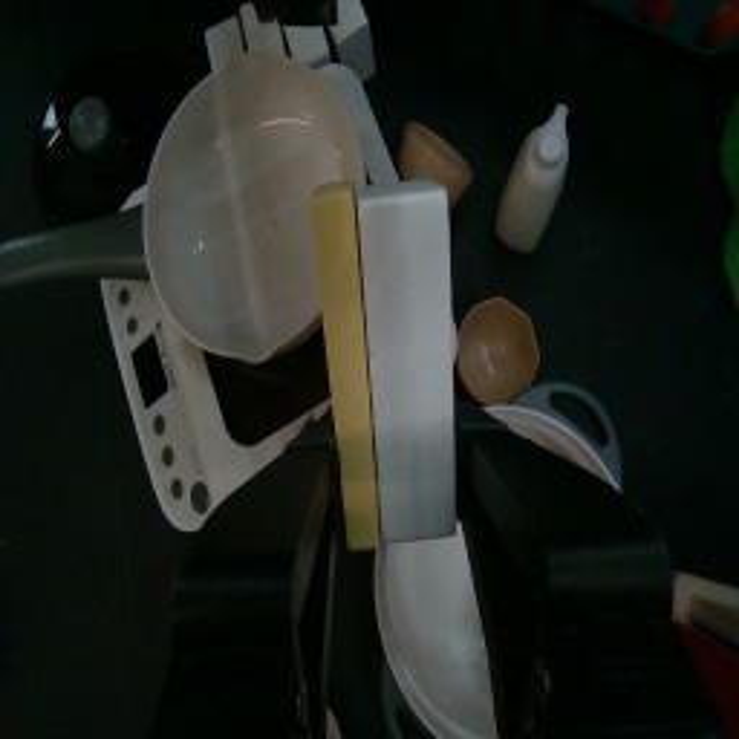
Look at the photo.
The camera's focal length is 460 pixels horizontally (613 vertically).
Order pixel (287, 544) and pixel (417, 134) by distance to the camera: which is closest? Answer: pixel (287, 544)
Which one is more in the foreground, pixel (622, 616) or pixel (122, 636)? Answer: pixel (622, 616)
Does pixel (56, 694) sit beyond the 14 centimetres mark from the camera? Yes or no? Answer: yes
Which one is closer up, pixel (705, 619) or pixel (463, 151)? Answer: pixel (705, 619)
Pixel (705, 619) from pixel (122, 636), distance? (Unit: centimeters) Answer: 32.0
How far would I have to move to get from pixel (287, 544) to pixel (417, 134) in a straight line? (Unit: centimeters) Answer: 23.2
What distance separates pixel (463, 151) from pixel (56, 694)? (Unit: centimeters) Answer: 34.7
